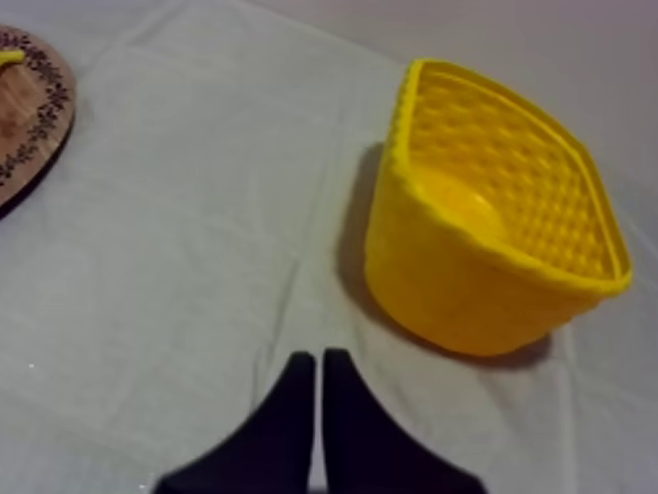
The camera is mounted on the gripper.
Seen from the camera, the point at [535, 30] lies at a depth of 55.2 cm.
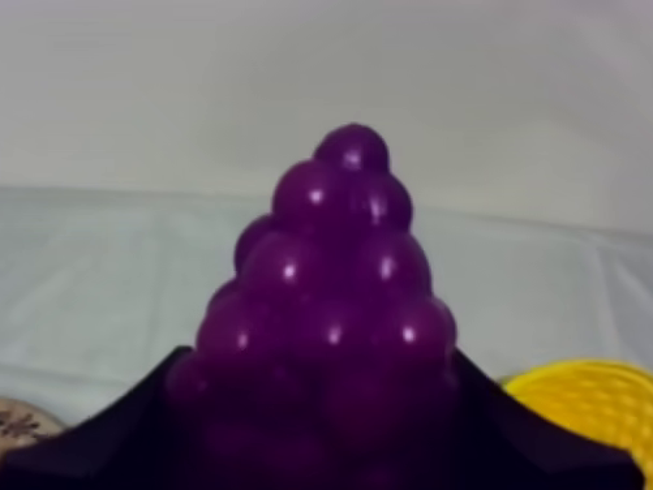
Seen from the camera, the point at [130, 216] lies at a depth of 47.6 cm.
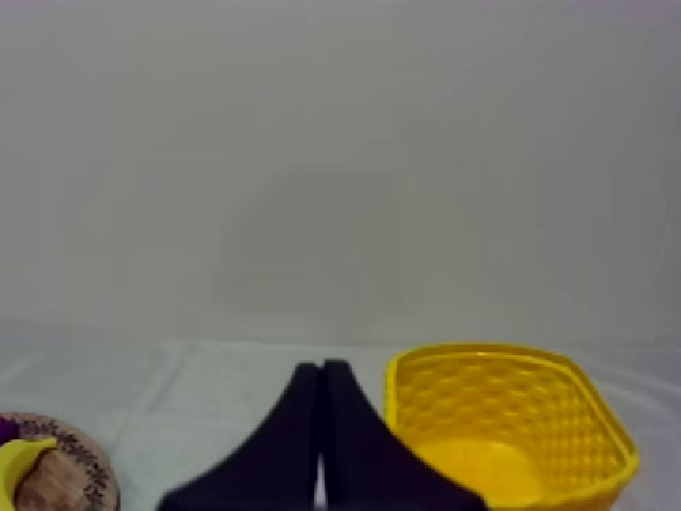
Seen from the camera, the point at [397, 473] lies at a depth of 7.3 cm.
